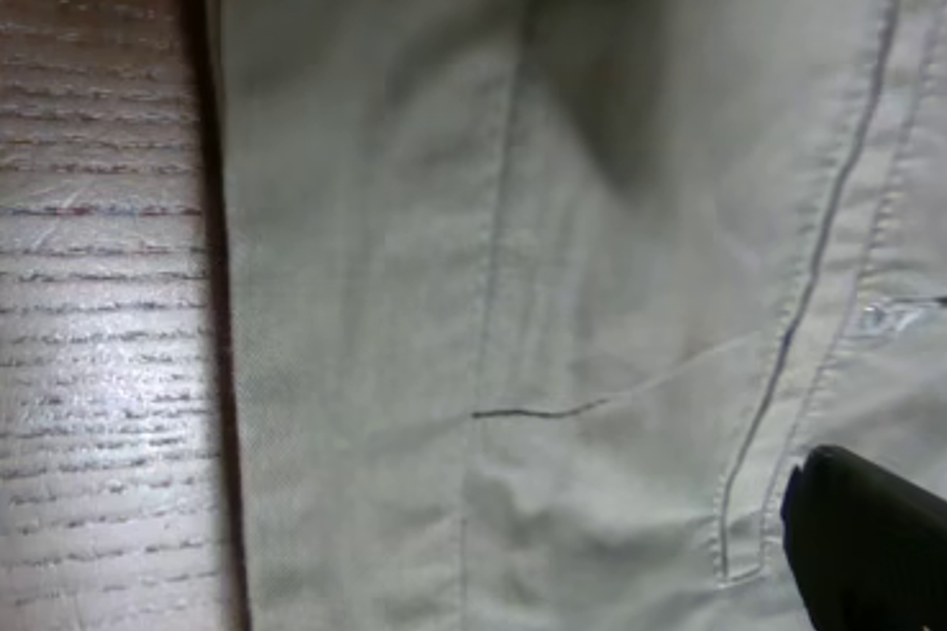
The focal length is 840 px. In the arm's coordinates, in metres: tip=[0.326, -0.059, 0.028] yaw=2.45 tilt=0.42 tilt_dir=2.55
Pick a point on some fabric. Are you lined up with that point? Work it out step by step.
Fabric: pixel (712, 16)
Where the gripper would land: (297, 349)
Offset right in the image ≈ 0.065 m
Offset up in the image ≈ 0.044 m
Image right, in the arm's axes = (cos(yaw), sin(yaw)) = (cos(2.45), sin(2.45)) = (-0.770, 0.638)
Image up, in the arm's axes = (-sin(yaw), cos(yaw)) = (-0.638, -0.770)
Move = offset right × image right + offset up × image up = 0.065 × (-0.770, 0.638) + 0.044 × (-0.638, -0.770) = (-0.078, 0.008) m
Goal = tip + move = (0.326, -0.059) + (-0.078, 0.008) = (0.248, -0.051) m
Length of the move = √((-0.078)² + 0.008²) = 0.078 m
Lined up (within 0.02 m)? 0.078 ≥ 0.02, so no
